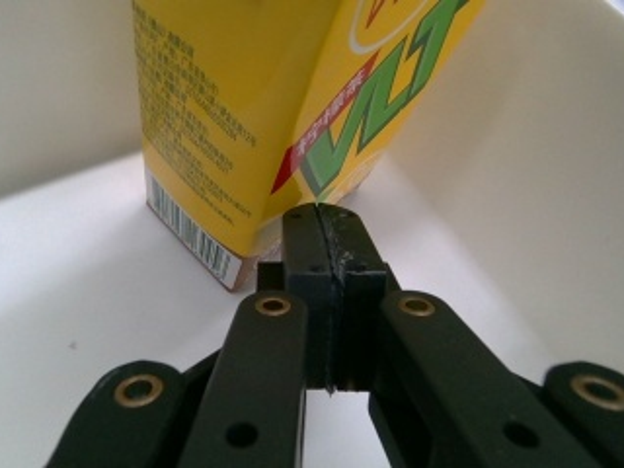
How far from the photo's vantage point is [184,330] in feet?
0.39

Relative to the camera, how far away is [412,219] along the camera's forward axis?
159mm

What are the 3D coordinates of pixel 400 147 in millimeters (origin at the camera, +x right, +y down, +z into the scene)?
(32, -32, 159)

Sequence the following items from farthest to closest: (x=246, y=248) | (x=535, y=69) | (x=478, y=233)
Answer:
(x=478, y=233) > (x=535, y=69) > (x=246, y=248)

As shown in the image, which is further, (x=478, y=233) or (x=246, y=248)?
(x=478, y=233)

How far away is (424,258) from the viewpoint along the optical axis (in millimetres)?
152

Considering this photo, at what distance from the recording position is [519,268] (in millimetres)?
142

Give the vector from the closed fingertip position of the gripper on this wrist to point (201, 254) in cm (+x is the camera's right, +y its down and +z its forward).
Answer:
(-3.2, 0.4, 1.1)

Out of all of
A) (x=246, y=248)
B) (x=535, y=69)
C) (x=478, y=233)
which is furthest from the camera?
(x=478, y=233)

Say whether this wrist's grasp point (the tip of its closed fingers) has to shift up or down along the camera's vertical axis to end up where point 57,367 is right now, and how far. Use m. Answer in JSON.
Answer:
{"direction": "down", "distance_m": 0.033}

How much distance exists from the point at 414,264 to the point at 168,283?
0.08 m

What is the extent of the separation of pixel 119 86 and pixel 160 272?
0.06m

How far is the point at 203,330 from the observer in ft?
0.39

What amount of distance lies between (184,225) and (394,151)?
0.09 metres

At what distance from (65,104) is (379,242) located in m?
0.11

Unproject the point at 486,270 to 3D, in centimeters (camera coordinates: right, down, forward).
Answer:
(5.9, 1.2, 15.1)

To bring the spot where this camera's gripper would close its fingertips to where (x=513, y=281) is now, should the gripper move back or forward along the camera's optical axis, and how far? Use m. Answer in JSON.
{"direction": "forward", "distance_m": 0.033}

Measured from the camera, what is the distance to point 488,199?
0.462ft

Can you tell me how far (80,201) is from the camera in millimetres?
126

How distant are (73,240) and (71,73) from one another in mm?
47

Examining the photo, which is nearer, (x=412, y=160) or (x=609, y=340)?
(x=609, y=340)

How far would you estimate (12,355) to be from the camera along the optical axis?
0.10m

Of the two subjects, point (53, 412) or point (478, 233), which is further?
point (478, 233)

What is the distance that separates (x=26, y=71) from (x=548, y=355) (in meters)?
0.17

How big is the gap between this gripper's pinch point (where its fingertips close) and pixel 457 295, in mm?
63

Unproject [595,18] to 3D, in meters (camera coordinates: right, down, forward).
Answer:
(0.064, -0.049, 0.102)

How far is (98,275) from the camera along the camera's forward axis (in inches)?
4.63
